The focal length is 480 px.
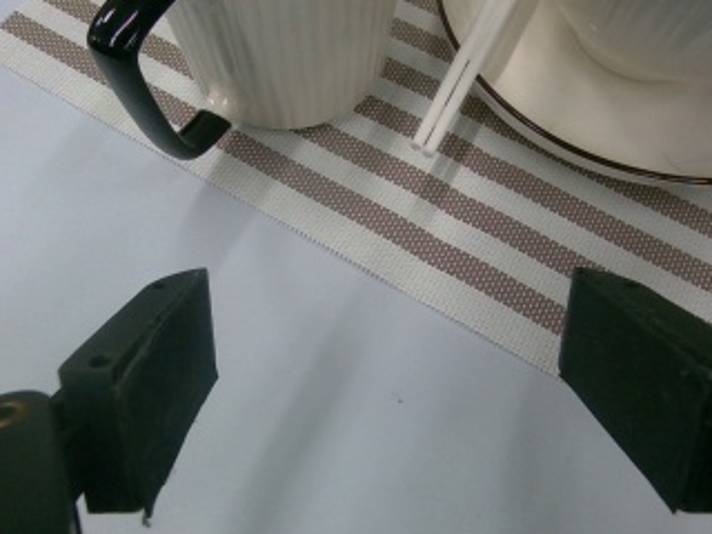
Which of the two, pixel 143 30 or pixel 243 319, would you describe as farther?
pixel 243 319

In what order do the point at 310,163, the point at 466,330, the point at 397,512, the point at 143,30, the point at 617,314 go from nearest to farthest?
the point at 617,314, the point at 143,30, the point at 397,512, the point at 466,330, the point at 310,163

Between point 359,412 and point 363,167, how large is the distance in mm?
96

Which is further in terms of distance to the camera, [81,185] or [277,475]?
[81,185]

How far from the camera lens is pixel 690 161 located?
0.19 meters

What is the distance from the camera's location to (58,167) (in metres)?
0.19

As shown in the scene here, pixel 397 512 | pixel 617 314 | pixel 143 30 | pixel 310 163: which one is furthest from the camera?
pixel 310 163

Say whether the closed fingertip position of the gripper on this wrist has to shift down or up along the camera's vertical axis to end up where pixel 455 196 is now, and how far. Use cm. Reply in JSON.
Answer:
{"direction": "up", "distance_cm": 3.6}

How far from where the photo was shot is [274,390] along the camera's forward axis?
16.6cm

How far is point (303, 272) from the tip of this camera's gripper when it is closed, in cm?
7.3

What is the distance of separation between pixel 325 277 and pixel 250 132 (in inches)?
2.80

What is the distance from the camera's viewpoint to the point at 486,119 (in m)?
0.21

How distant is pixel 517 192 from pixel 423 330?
0.229 feet

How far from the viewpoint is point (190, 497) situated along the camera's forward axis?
0.15m

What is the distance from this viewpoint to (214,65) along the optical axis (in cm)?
16.5

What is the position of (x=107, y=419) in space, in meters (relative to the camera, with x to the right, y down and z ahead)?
(-0.031, 0.019, 0.059)

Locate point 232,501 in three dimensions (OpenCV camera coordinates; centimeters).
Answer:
(-4.0, 7.6, 15.4)

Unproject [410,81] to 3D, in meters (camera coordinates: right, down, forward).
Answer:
(0.024, -0.082, 0.214)

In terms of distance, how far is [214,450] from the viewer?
0.16m

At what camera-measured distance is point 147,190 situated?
0.624ft

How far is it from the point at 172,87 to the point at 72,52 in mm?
52

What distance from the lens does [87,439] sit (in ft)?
0.20

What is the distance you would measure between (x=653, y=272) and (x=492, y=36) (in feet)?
0.35

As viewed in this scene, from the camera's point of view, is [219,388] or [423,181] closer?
[219,388]

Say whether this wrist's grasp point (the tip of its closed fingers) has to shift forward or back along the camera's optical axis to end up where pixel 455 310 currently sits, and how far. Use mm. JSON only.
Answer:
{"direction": "forward", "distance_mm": 64}

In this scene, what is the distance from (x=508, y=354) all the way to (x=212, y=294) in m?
0.11

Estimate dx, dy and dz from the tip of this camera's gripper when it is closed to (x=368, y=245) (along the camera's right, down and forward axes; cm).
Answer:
(-0.1, -1.6, 7.1)
